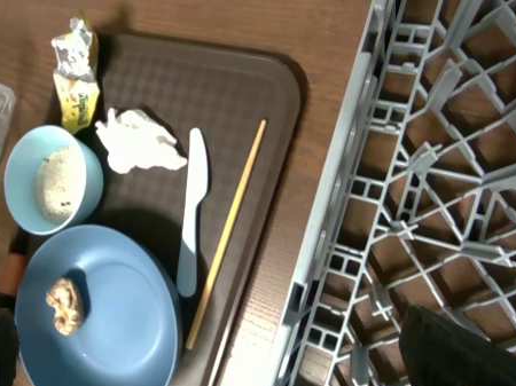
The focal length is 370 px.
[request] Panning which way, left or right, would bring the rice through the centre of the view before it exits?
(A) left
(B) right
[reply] (A) left
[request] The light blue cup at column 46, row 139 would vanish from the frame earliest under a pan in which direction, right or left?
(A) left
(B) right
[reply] (B) right
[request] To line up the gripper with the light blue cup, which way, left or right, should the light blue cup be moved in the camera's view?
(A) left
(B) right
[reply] (B) right
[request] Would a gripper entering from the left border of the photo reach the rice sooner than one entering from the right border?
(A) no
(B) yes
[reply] (B) yes
